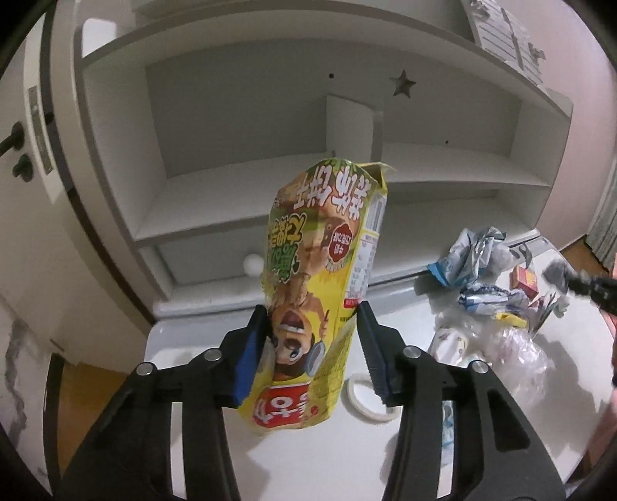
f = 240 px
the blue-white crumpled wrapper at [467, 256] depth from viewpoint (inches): 9.8
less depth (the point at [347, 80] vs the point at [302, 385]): point at [302, 385]
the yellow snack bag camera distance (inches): 3.8
